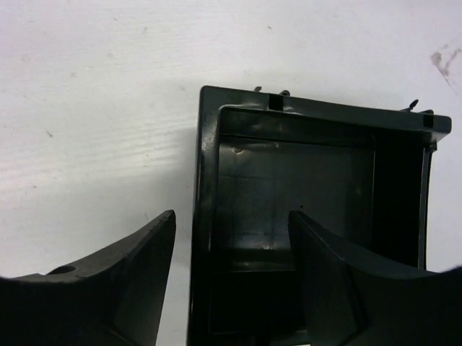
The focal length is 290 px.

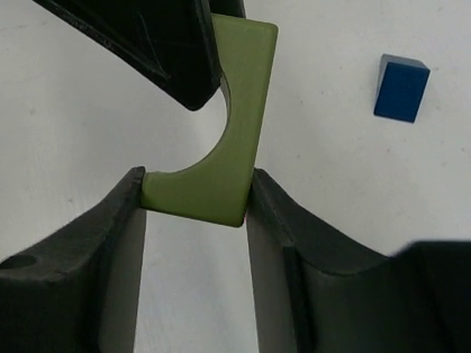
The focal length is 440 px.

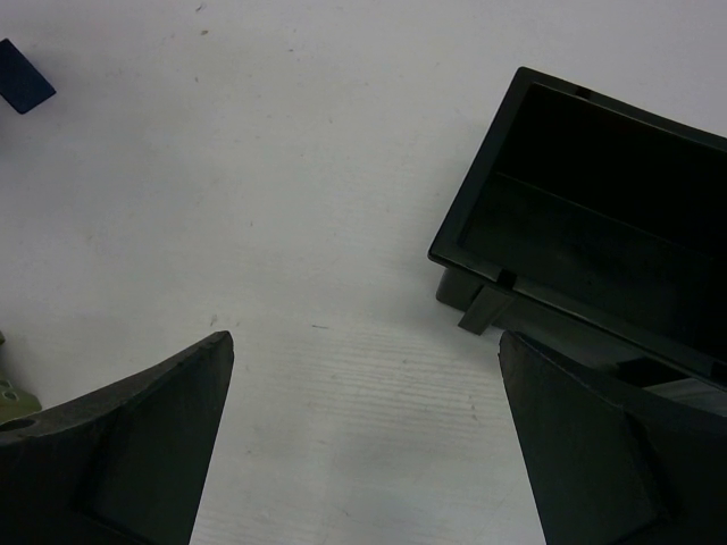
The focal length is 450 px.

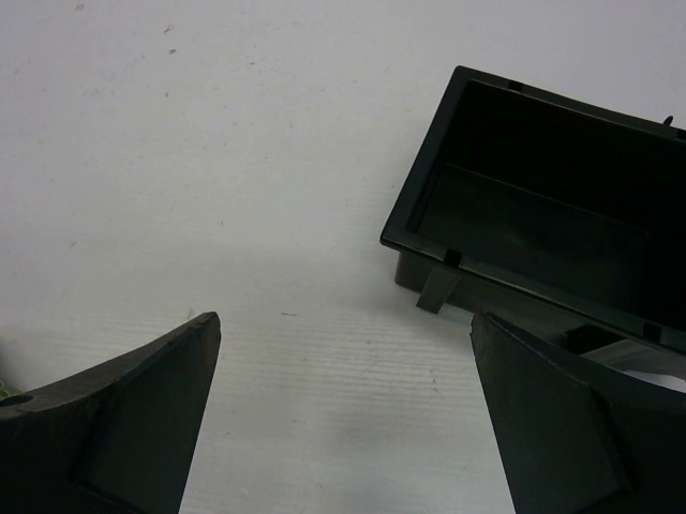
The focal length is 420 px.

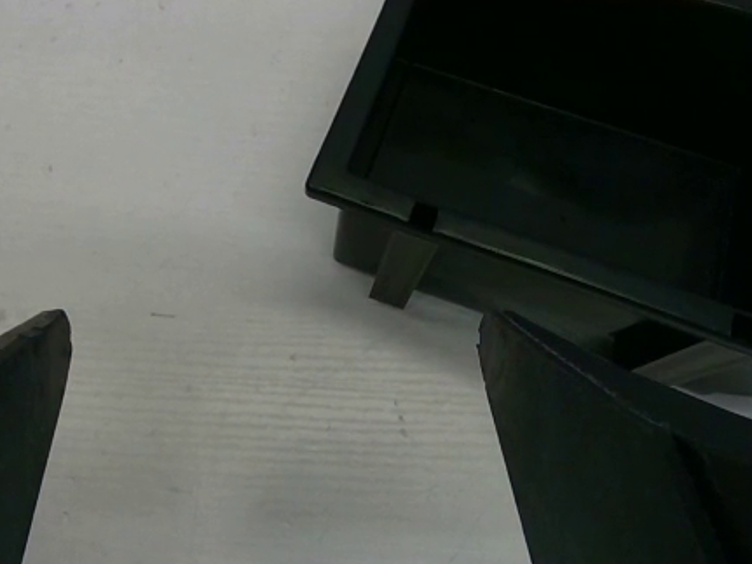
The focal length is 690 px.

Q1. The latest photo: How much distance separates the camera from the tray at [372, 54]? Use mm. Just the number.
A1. 211

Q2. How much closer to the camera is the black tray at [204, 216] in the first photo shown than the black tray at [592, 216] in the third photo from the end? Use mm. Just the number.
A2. 166

